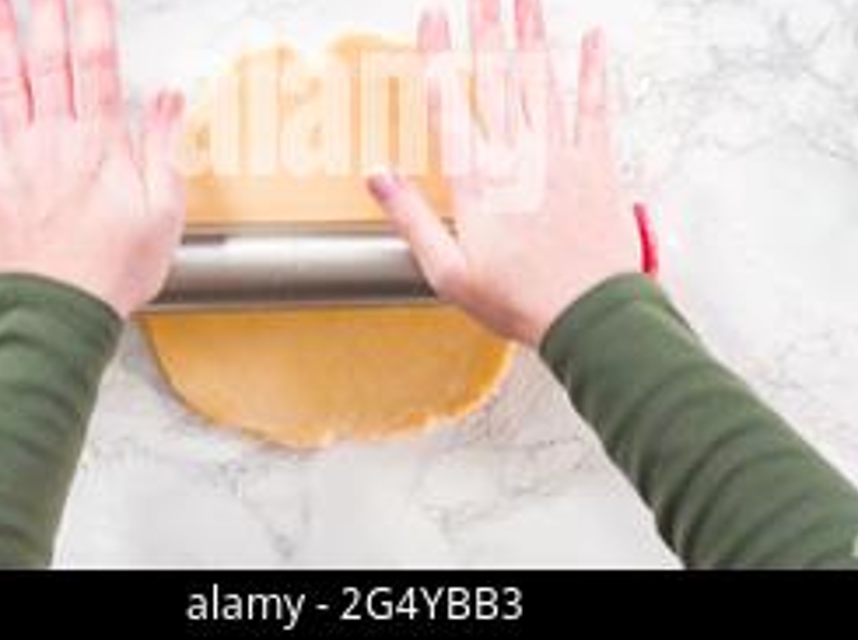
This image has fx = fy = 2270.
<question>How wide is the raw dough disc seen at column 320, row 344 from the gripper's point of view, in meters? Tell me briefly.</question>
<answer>0.20m, roughly.</answer>
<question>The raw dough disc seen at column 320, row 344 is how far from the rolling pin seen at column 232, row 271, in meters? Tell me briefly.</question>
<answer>Best guess: 0.08m.</answer>
